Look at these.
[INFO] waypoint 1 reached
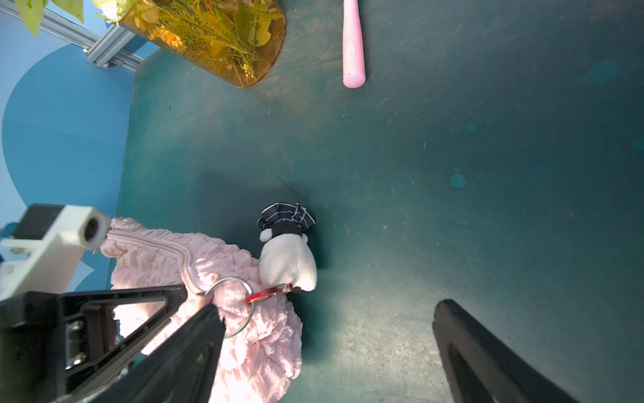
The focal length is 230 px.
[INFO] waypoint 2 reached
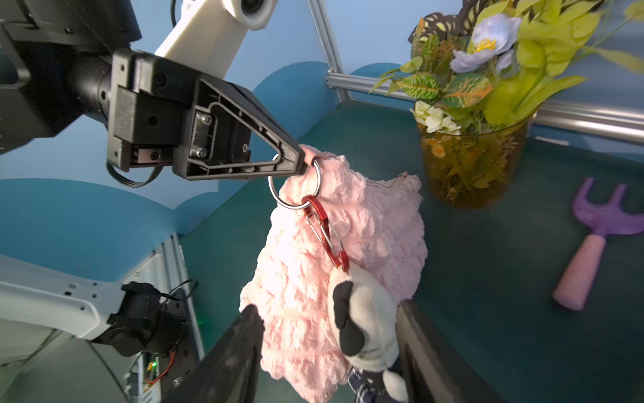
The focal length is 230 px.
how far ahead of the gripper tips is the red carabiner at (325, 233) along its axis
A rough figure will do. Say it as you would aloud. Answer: Six centimetres
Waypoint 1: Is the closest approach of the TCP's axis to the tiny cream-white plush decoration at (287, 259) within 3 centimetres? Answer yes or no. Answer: No
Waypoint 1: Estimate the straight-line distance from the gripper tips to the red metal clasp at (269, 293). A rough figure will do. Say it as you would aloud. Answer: Thirteen centimetres
